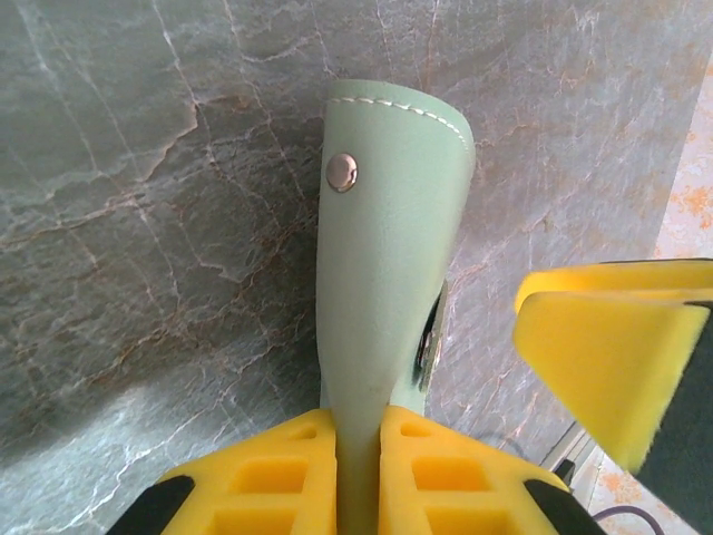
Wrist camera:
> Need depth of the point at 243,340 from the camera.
Approximately 4 in.
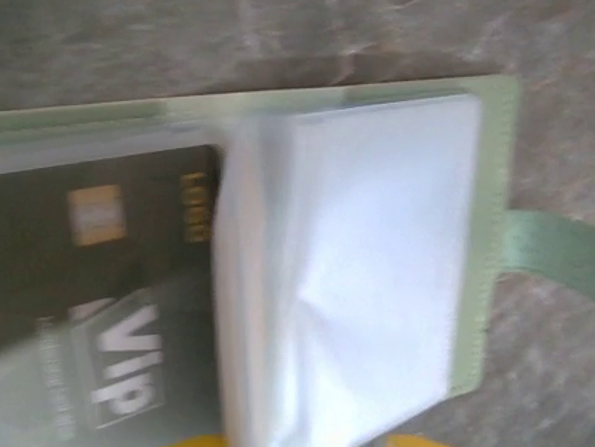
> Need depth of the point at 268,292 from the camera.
Approximately 5 in.
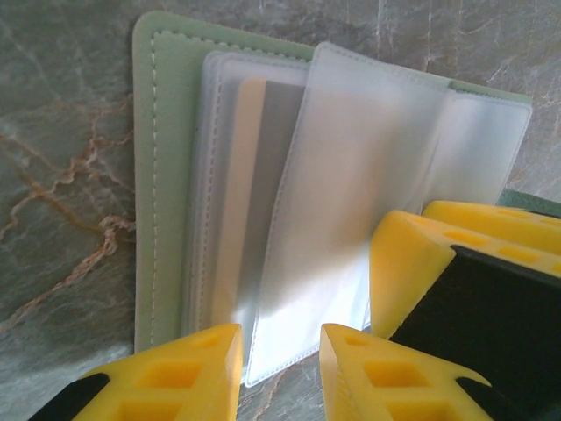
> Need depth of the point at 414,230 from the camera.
Approximately 4 in.
